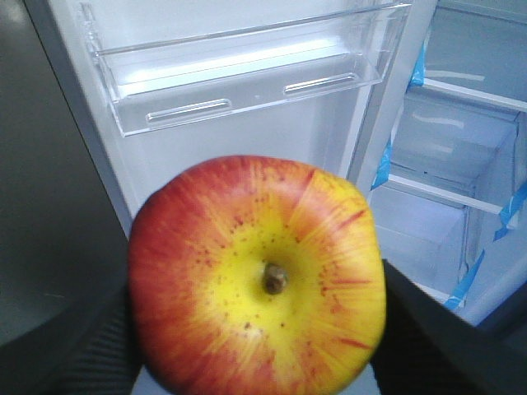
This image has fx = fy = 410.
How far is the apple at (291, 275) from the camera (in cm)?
9.5
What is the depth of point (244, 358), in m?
0.068
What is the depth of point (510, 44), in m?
0.936
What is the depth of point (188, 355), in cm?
6.9
